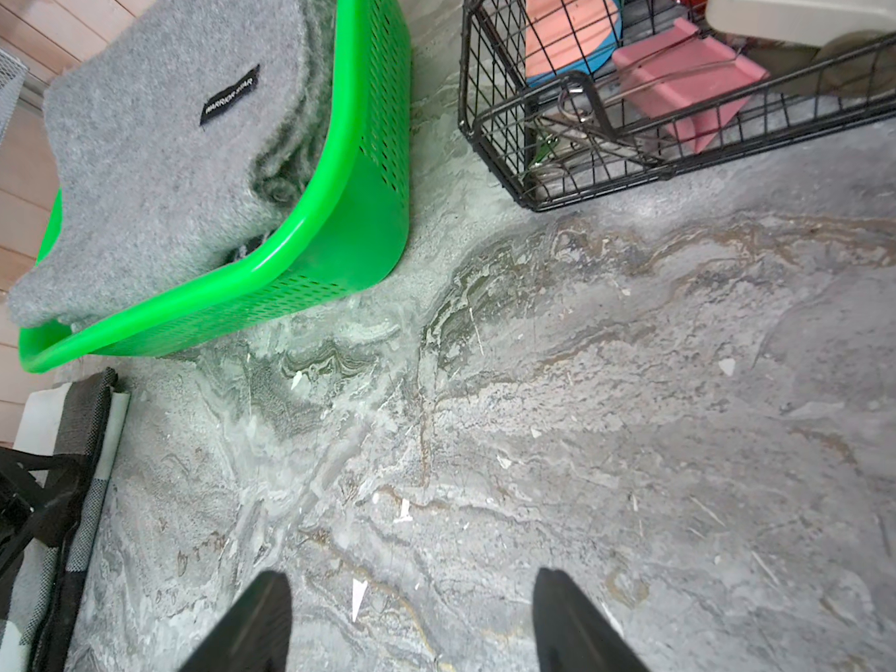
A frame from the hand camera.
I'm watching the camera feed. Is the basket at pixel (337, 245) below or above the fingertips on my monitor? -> above
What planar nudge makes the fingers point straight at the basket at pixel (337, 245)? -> left by 1.8 inches, up by 1.1 inches
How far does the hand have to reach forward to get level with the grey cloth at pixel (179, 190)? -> 8.2 inches
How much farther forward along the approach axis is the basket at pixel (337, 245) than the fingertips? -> 6.3 inches
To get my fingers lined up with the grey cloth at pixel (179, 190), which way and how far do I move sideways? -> left by 5.7 inches
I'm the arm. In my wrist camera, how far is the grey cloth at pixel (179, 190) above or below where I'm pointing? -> up by 1.8 inches
